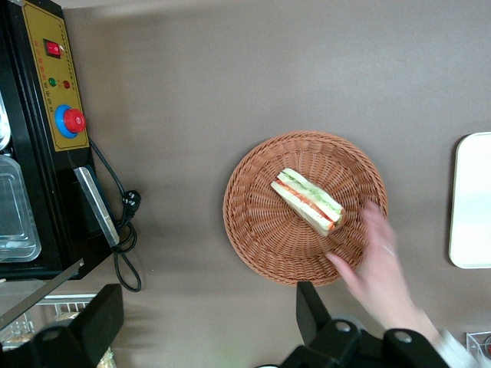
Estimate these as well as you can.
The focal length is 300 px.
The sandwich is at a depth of forty-nine centimetres.
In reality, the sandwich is six centimetres wide.
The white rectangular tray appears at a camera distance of fifty-eight centimetres.
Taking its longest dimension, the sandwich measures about fourteen centimetres.
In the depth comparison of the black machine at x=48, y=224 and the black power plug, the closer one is the black machine.
